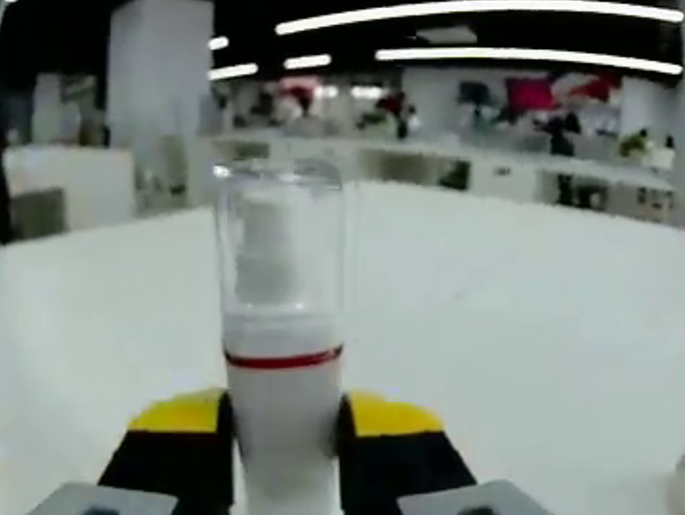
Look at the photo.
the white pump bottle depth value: 9cm.
